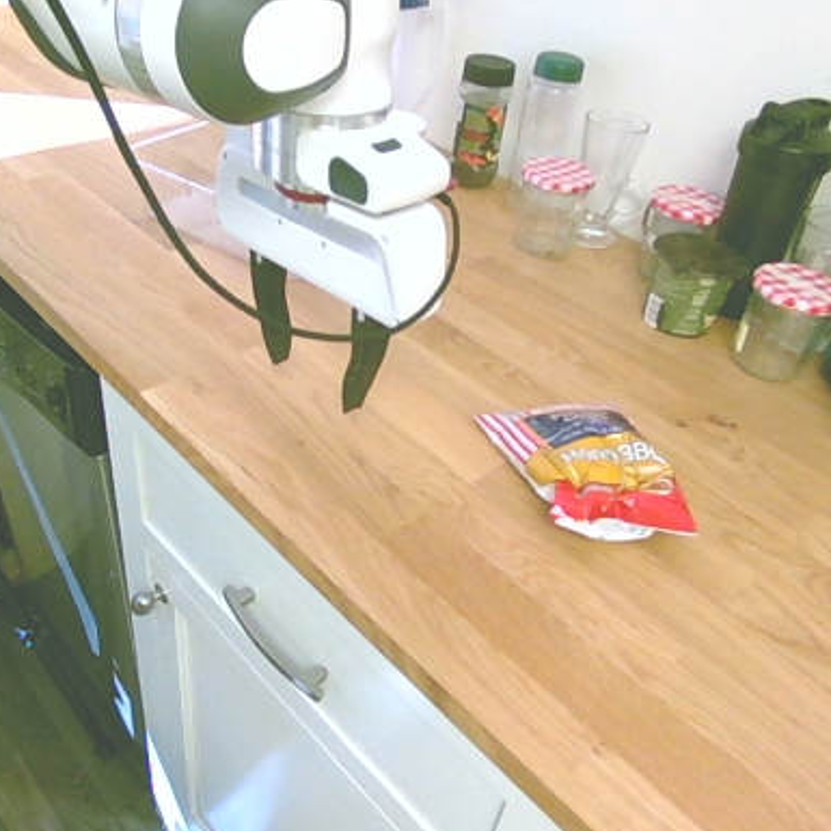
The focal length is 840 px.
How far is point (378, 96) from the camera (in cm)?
50.7
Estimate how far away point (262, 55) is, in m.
0.407
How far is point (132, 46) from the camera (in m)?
0.420
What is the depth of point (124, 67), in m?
0.438
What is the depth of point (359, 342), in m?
0.584
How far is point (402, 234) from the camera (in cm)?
50.2
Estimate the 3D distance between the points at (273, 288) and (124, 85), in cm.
20.5
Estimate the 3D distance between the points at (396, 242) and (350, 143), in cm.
6.5
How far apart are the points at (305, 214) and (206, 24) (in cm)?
18.4
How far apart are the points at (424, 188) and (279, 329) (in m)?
0.199
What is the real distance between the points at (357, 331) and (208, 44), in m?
0.231
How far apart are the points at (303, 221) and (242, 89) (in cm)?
15.8
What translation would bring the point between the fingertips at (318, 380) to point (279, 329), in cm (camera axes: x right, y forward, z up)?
-3.1, 0.1, 4.1
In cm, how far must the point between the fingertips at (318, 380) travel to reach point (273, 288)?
8.0
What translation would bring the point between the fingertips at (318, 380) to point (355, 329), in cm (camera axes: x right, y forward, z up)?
3.1, -7.4, 3.4
